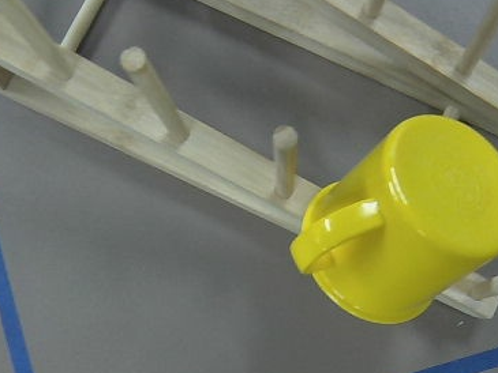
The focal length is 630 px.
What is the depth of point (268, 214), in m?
0.342
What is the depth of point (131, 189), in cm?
36.3
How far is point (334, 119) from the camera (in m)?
0.364
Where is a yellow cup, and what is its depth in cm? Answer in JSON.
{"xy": [426, 208], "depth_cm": 24.2}
